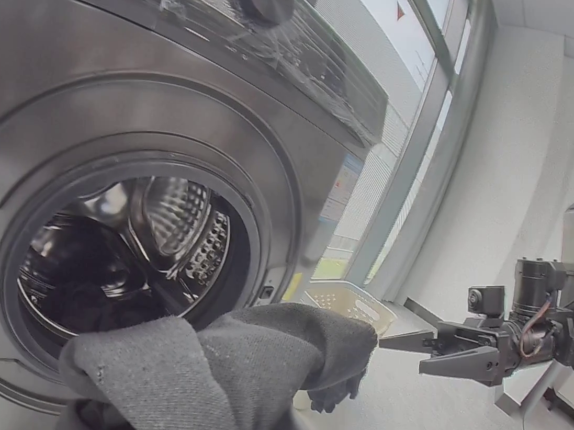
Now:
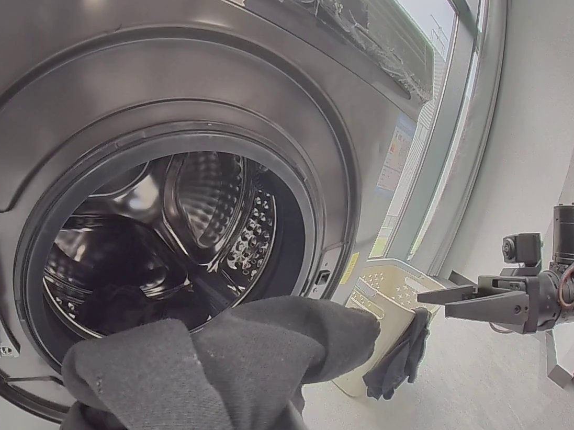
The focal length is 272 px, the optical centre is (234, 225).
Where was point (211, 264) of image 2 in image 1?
[170, 272]
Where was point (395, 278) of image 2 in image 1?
[346, 299]
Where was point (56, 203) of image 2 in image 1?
[39, 207]
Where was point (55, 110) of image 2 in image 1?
[46, 131]
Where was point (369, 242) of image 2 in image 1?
[312, 264]
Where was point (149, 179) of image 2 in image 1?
[119, 186]
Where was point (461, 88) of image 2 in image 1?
[431, 125]
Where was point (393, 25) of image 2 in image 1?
[350, 76]
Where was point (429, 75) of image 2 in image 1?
[380, 120]
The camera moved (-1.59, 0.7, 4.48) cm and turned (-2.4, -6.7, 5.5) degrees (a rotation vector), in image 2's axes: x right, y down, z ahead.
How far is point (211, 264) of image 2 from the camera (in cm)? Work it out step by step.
In image 1: (170, 272)
Lens distortion: small
Corrected for the turn = (170, 272) rotated by (2.4, 6.7, -5.5) degrees = (207, 264)
Parallax in x = 207 − 211 = -4 px, too small to triangulate
Depth ≈ 63.2 cm
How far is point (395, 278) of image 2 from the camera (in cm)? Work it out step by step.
In image 1: (346, 299)
Lens distortion: too large to triangulate
Depth ≈ 93.0 cm
